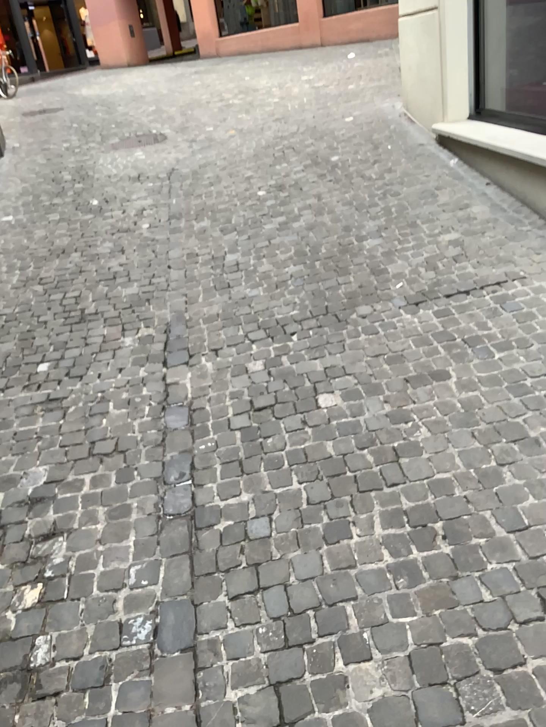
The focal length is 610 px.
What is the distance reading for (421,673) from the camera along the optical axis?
157 centimetres

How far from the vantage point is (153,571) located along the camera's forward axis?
2.01 m

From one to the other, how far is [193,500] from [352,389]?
851 mm

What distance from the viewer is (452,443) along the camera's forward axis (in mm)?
2270

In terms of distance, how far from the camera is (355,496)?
2.14 m

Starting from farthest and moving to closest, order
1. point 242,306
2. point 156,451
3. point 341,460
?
point 242,306 > point 156,451 > point 341,460

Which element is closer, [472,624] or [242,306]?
[472,624]

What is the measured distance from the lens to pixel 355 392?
8.68 ft

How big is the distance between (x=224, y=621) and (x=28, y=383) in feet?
6.10

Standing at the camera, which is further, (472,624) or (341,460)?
(341,460)

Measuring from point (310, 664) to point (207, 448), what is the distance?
1038 millimetres

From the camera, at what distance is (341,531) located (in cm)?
202

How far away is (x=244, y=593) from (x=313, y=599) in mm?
215

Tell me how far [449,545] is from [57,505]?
1.44 metres

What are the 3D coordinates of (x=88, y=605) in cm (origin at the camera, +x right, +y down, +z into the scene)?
(-58, 78, 192)

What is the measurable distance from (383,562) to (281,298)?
196 centimetres

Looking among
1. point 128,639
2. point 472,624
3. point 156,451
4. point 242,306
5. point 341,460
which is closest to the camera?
point 472,624

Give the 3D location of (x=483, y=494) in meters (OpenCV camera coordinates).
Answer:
(0.71, 0.46, 2.04)

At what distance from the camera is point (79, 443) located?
265 cm

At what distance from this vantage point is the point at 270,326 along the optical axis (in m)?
3.29

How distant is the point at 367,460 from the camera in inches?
89.6

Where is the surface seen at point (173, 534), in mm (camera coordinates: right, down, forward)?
(-343, 624, 2133)
